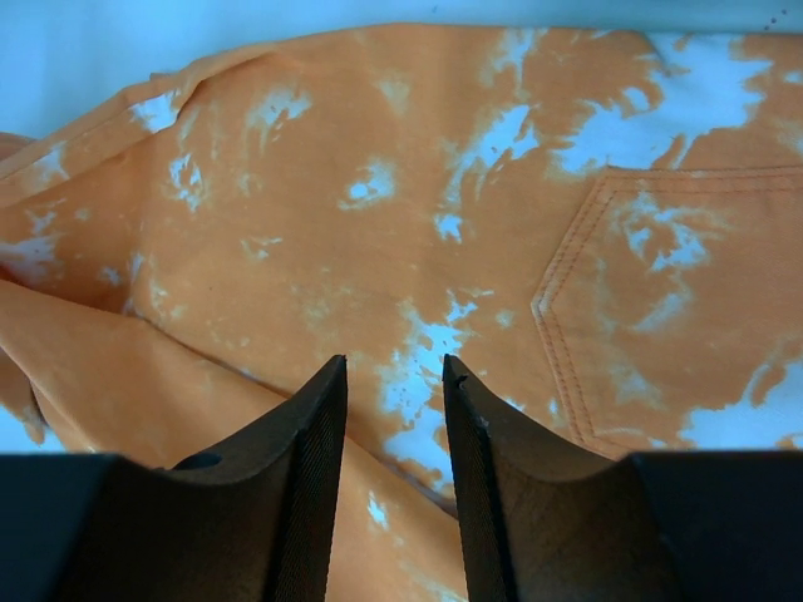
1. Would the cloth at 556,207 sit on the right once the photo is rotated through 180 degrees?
No.
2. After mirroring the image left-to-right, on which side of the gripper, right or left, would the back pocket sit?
Left.
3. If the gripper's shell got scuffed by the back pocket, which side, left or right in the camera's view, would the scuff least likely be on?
Left.
